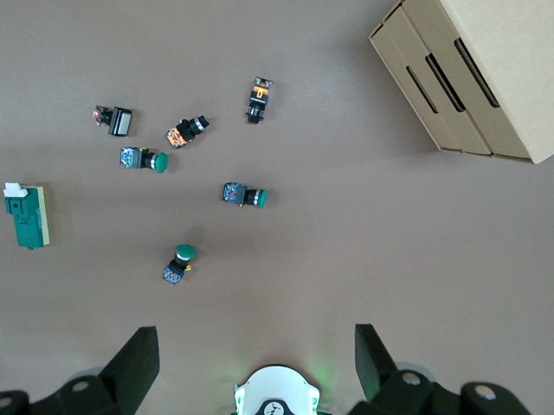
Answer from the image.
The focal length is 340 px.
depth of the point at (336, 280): 27.1 inches
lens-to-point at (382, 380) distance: 4.4 inches
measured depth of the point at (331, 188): 25.3 inches
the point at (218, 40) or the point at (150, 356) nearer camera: The point at (150, 356)
